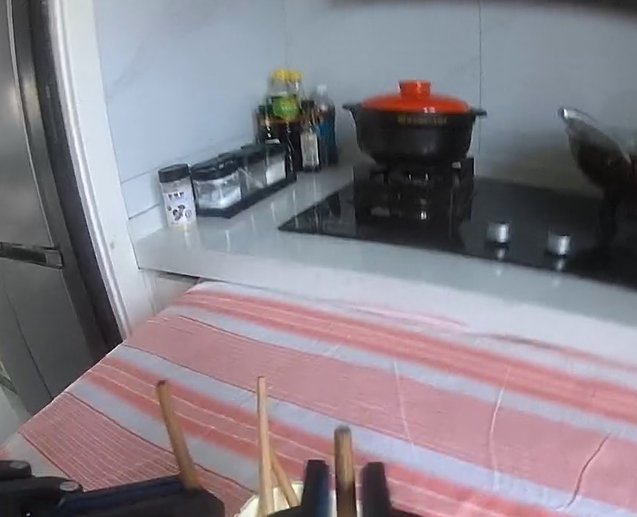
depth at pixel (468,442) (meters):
0.365
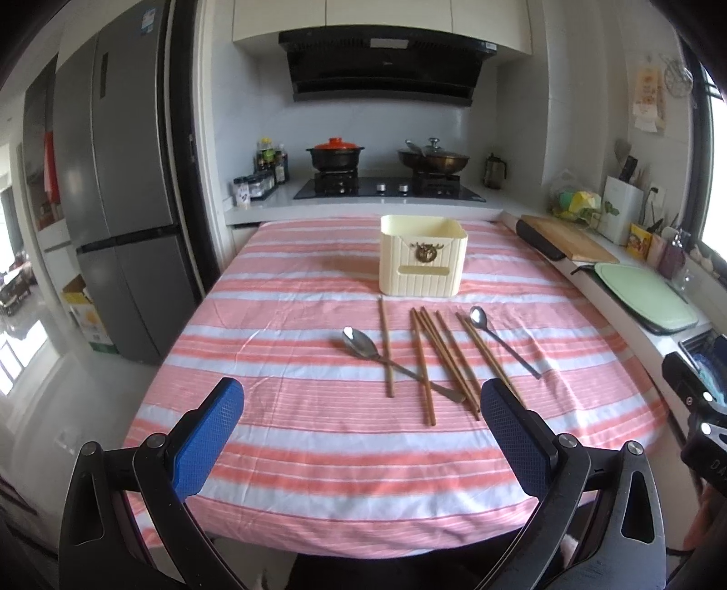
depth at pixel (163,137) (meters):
0.646
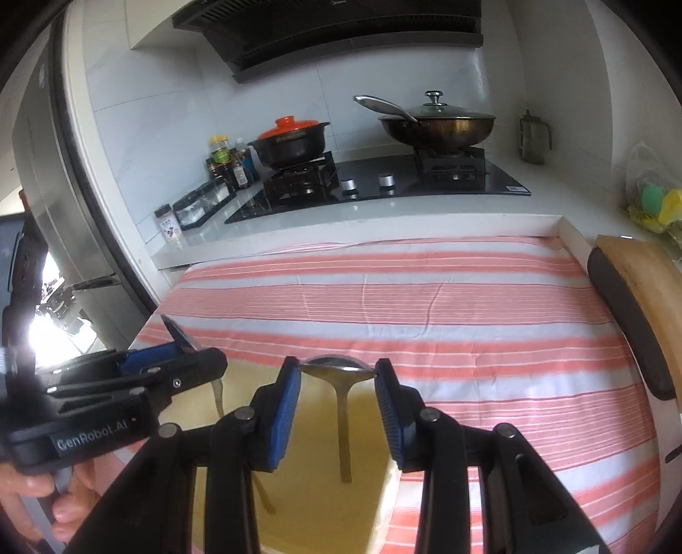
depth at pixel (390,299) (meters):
0.361
